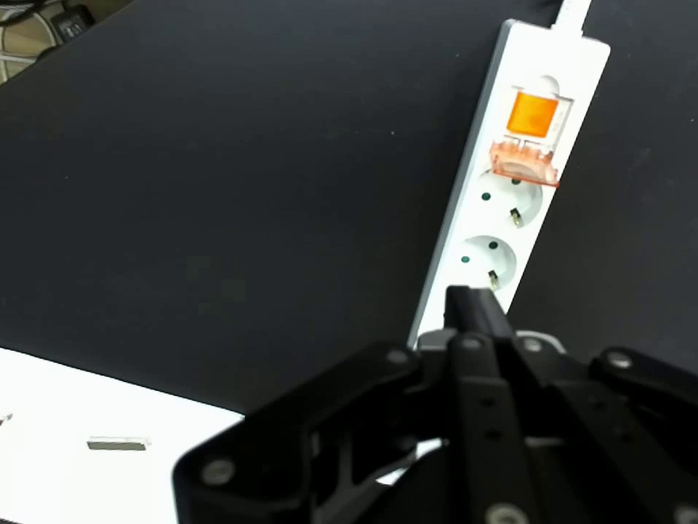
i need the depth for the orange switch at (534, 113)
Tell me briefly.
Answer: Roughly 10.6 inches from the viewpoint.
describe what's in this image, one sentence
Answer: A black gripper is over a white power strip with an orange switch under a flipped-open clear cover, on a black surface with a white panel at the lower left.
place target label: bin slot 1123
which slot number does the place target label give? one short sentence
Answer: The place target is slot 1123.
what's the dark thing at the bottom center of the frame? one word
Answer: Gripper
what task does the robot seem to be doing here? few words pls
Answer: Operating a power strip
What distance is the spot at (544, 95) from the camera at? Tell me briefly.
Answer: Roughly 10.4 inches.
At what distance from the camera does the spot at (407, 482) appear? Answer in a sentence.
Answer: The camera is 3.4 inches from the spot at (407, 482).
